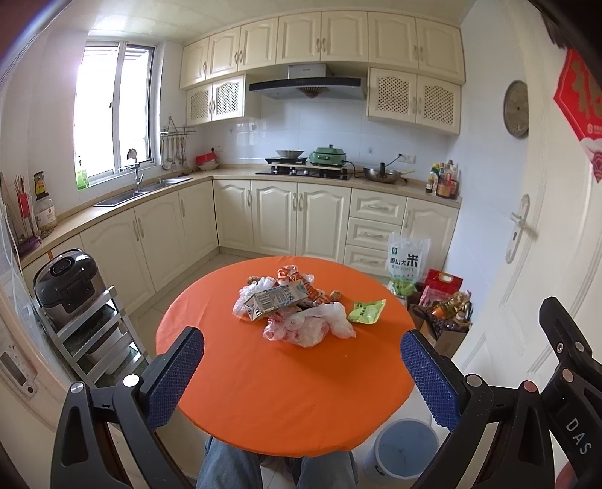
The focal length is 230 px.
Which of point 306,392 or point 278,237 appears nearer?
point 306,392

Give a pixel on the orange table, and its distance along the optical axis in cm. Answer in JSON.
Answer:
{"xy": [271, 395], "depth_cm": 35.4}

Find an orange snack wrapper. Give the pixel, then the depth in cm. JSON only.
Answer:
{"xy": [294, 275], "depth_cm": 63.5}

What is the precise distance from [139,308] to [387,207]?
6.892ft

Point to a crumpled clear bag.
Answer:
[316, 327]

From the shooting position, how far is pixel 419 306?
4.268 feet

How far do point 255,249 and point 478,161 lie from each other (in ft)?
6.79

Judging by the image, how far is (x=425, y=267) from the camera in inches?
68.67

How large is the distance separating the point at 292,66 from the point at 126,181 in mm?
1791

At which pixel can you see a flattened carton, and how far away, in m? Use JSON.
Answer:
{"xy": [273, 301], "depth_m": 0.504}

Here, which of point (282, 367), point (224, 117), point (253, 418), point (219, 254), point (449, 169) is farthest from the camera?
point (219, 254)

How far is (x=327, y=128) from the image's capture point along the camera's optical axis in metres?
2.09

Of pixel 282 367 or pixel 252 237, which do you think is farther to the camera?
pixel 252 237

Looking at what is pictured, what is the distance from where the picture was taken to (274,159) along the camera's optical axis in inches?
77.45

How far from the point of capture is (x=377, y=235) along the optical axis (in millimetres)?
1811

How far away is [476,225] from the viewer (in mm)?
1139

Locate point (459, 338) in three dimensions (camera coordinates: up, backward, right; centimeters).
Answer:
(-43.0, -106.4, 88.7)

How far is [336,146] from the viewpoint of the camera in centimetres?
214.3

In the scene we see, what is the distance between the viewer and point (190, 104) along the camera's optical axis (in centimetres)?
202.1

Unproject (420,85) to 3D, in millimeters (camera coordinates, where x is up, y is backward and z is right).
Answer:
(1427, -1342, 970)

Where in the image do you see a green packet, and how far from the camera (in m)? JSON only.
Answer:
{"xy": [367, 311], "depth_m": 0.529}

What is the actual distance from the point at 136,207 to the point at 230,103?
4.644ft
